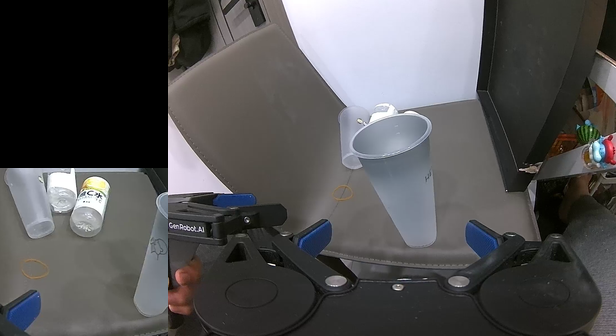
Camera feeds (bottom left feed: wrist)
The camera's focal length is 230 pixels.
Query: For a 0.045 metres opening, is the yellow bottle at column 90, row 206 narrow enough?
Result: no
Query: Estimate the real-world distance between the small cup at column 30, row 198 and the yellow bottle at column 90, row 206. I need it in m. Leave out the unit.
Result: 0.112
Query: The small cup at column 30, row 198 is how far from the camera in m? Leave out the unit.
Result: 0.389
